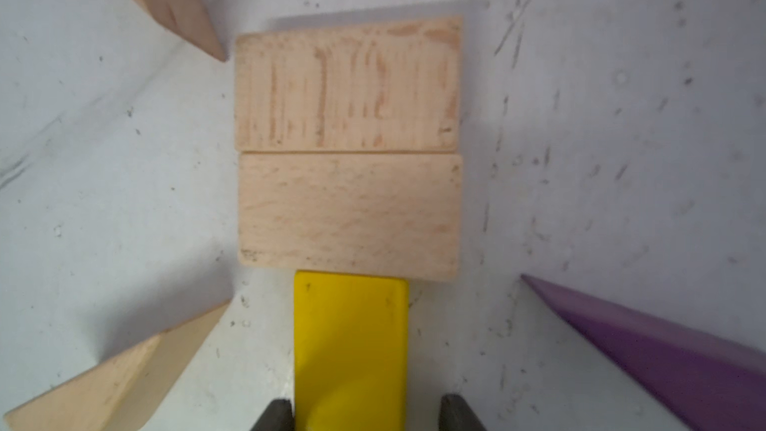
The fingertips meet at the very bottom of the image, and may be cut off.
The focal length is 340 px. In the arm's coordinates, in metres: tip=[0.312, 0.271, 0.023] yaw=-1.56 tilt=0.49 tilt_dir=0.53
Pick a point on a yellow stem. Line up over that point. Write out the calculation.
Yellow stem: at (350, 348)
Spot straight below the gripper: (364, 418)
Error right in the image ≈ -0.003 m
Error up in the image ≈ 0.020 m
Image right, in the arm's axes = (cos(yaw), sin(yaw)) = (cos(-1.56), sin(-1.56)) = (0.011, -1.000)
Image up, in the arm's axes = (-sin(yaw), cos(yaw)) = (1.000, 0.011)
Move = error right × image right + error up × image up = -0.003 × (0.011, -1.000) + 0.020 × (1.000, 0.011) = (0.020, 0.003) m
Target = tip + move = (0.312, 0.271) + (0.020, 0.003) = (0.332, 0.274) m
Length of the move = √(0.020² + 0.003²) = 0.02022 m
Already lined up (within 0.02 m)? 0.02022 ≥ 0.02, so no
